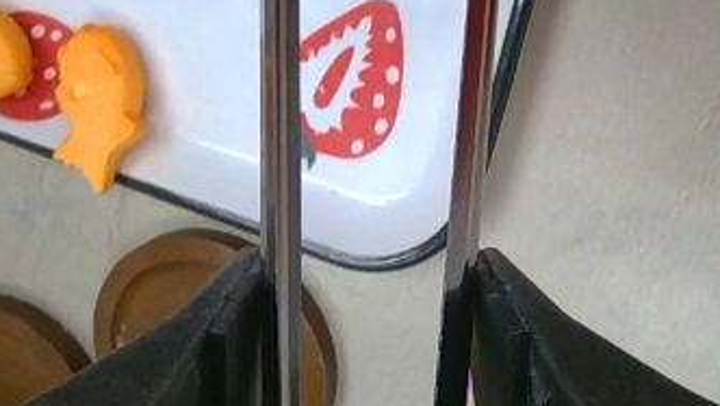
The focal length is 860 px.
Which side of the image, left or right, is nearer to the orange fish sweet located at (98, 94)? left
Using clock directions with 12 straight ahead, is the orange fish sweet nearer 9 o'clock or 3 o'clock for someone behind the camera facing the same way? 9 o'clock
